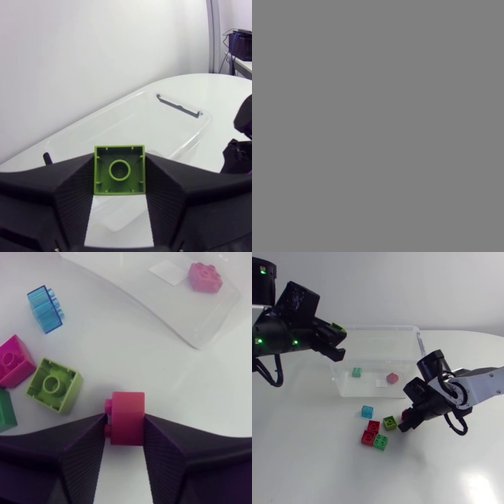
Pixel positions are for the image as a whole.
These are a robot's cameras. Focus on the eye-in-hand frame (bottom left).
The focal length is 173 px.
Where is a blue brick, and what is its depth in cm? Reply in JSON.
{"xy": [47, 306], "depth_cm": 12.5}
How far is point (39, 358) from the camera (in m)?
0.141
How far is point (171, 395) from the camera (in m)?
0.134
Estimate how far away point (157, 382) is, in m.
0.137
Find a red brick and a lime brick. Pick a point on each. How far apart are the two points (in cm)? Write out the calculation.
Red brick: pixel (127, 416), depth: about 9.9 cm
Lime brick: pixel (53, 385), depth: about 11.8 cm
Difference in the image plane: about 5.6 cm
Depth difference = 11.8 - 9.9 = 1.9 cm
Distance = sqrt(difference in the image plane^2 + depth difference^2) = sqrt(5.6^2 + 1.9^2) = 5.9 cm
